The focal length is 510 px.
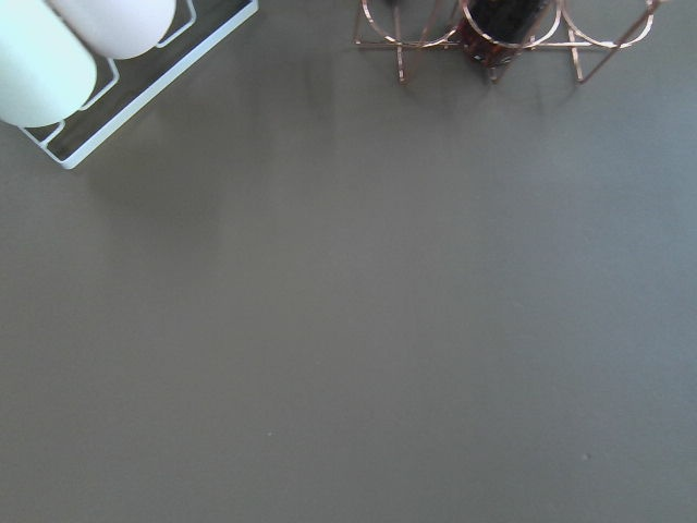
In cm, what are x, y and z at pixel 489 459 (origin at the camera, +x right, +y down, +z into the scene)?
(11.2, 15.5, 40.2)

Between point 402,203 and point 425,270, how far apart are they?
0.063 m

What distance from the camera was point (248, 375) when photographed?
396 mm

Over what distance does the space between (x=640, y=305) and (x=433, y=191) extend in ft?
0.684

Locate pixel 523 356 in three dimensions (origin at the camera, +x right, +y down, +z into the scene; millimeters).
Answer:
(146, 77, 424)

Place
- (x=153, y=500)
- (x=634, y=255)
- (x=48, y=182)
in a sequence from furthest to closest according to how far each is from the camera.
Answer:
(x=634, y=255)
(x=48, y=182)
(x=153, y=500)

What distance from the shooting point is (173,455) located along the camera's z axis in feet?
1.237

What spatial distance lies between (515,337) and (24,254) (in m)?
0.402

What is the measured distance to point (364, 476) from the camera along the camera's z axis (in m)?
0.389

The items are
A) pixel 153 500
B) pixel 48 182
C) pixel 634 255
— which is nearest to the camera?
pixel 153 500

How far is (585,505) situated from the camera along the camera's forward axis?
402 millimetres

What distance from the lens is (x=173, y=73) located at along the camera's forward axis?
1.450ft

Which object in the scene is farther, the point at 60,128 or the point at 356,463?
the point at 60,128

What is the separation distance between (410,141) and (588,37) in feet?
0.727

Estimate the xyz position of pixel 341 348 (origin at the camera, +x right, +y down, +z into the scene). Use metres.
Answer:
(-0.006, 0.067, 0.408)

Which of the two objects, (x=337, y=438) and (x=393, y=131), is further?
(x=393, y=131)

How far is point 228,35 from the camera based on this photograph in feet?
1.506

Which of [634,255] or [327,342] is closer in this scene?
[327,342]

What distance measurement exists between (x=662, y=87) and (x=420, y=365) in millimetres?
371

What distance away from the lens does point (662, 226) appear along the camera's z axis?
1.527ft

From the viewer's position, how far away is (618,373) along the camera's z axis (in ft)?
1.409

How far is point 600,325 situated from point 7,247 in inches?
19.38

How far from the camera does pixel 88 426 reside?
0.375 meters
